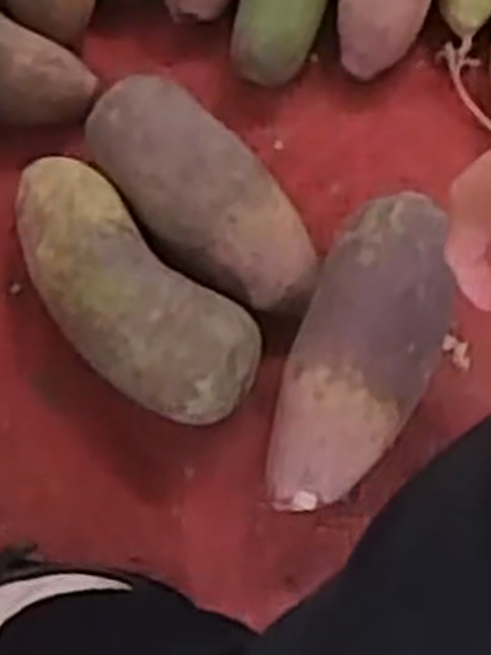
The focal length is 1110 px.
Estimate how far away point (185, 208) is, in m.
0.631
